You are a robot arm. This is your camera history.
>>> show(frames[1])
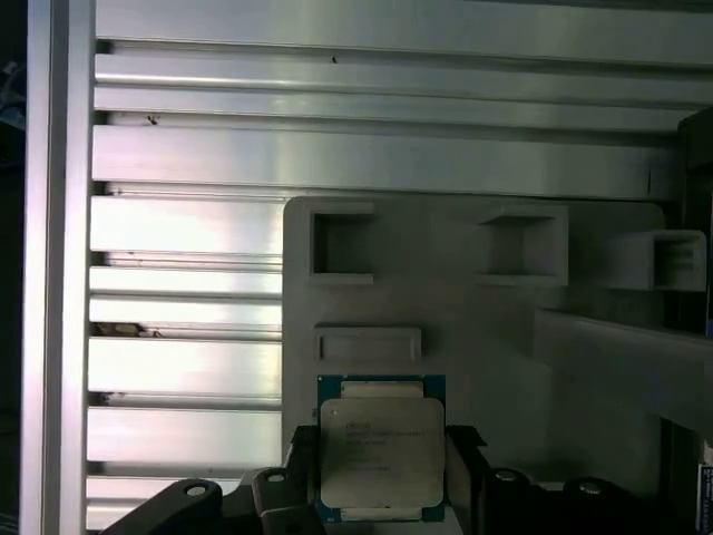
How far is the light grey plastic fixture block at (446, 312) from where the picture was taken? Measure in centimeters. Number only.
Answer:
24.7
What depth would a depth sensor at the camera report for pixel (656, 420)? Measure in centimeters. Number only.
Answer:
25.2
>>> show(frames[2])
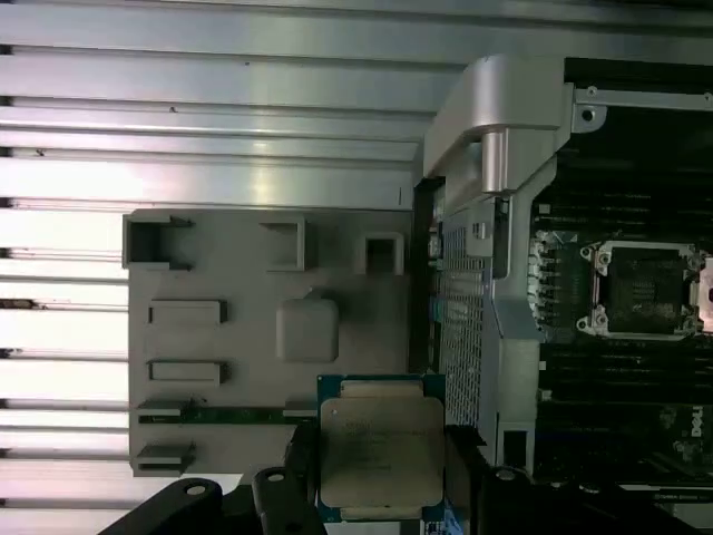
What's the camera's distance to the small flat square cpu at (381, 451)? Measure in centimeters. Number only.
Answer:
15.2
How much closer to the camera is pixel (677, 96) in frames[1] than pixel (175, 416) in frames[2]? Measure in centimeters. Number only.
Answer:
7.0
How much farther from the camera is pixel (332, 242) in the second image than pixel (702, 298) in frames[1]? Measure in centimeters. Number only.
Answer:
10.6
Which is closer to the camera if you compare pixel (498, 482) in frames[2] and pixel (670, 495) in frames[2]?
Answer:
pixel (498, 482) in frames[2]
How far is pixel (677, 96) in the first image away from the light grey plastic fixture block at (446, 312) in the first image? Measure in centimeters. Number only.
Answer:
18.6
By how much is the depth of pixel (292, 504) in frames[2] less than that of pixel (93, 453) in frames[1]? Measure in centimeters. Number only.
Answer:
15.1
